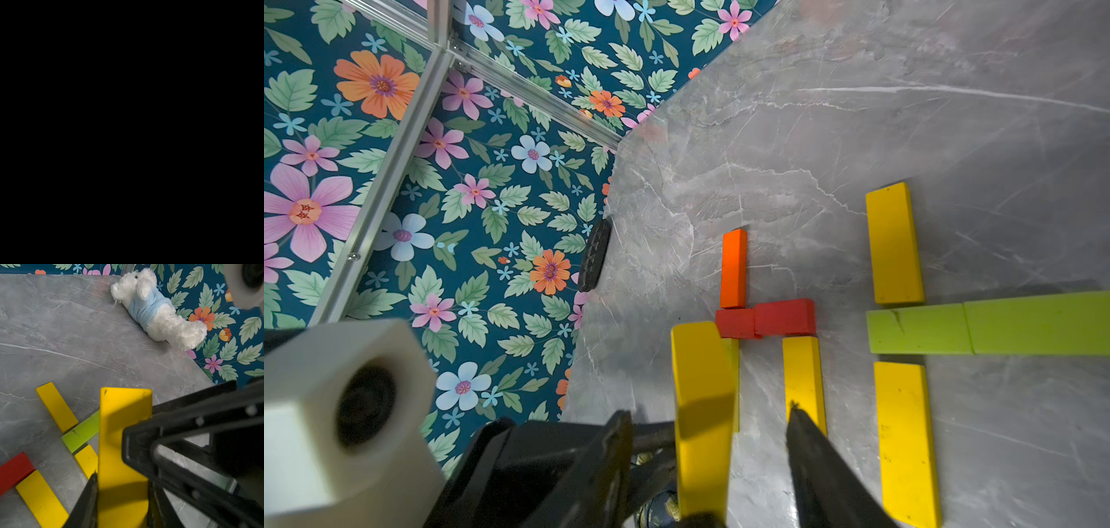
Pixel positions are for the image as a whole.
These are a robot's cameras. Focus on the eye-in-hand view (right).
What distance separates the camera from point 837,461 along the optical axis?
70 mm

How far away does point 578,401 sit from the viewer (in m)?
0.602

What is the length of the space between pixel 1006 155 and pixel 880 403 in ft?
0.599

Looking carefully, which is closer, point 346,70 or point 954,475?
point 954,475

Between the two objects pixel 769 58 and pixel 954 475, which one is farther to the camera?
pixel 769 58

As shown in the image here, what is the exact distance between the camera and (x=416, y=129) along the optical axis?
574 millimetres

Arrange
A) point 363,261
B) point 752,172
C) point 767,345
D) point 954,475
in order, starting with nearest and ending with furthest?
point 954,475
point 767,345
point 752,172
point 363,261

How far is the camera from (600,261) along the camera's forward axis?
2.210 ft

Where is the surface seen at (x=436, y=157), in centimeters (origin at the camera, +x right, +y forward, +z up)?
(-54.2, 60.9, 19.2)

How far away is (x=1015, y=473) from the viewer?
0.552 feet

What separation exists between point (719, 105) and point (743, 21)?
0.132 metres

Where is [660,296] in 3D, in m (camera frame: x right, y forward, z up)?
(-0.062, 0.474, -0.058)

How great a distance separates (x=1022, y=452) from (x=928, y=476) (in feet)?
0.164

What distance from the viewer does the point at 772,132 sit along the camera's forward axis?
1.242ft

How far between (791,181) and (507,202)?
25.65 inches

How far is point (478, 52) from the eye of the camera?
0.647 metres

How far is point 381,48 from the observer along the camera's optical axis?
0.562m
